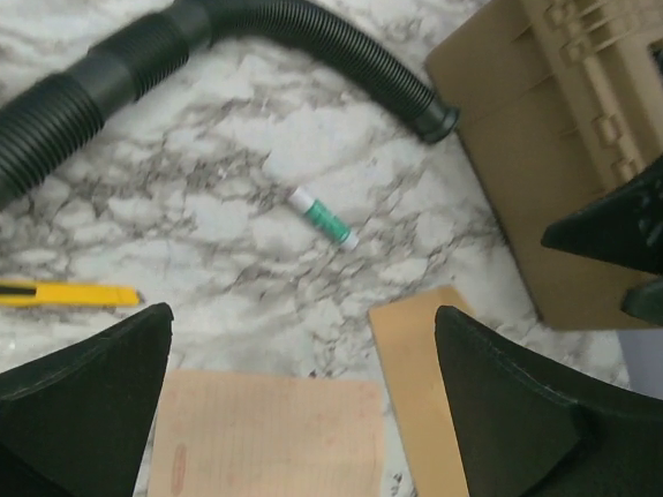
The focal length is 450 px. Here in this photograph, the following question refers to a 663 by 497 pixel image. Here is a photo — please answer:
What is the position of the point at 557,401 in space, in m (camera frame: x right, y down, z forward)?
(0.037, 0.025, 0.073)

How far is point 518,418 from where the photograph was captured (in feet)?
0.286

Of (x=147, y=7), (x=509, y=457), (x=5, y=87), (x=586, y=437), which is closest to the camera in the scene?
(x=586, y=437)

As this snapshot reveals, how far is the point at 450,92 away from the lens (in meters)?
0.590

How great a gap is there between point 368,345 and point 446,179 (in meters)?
0.252

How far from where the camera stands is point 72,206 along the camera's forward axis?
1.057 ft

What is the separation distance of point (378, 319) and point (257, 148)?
207 millimetres

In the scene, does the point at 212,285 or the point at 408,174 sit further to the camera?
the point at 408,174

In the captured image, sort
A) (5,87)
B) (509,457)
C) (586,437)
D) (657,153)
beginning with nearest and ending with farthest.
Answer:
(586,437) → (509,457) → (5,87) → (657,153)

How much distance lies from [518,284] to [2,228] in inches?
22.63

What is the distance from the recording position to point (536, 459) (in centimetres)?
7.9

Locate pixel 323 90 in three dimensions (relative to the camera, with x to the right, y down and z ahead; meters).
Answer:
(-0.009, -0.171, 0.493)

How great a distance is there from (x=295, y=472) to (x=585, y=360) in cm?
50.5

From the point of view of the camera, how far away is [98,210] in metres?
0.332

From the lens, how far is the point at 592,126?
1.525 ft

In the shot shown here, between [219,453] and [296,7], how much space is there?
0.409m

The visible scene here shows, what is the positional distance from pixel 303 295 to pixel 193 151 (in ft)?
0.526

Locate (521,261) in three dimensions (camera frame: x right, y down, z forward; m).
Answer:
(0.256, 0.017, 0.612)

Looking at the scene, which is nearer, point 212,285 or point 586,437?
point 586,437

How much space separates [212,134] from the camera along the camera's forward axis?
1.320 feet

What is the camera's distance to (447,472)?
1.530 ft

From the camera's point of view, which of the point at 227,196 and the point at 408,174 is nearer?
the point at 227,196

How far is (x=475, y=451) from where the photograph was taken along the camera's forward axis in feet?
0.365
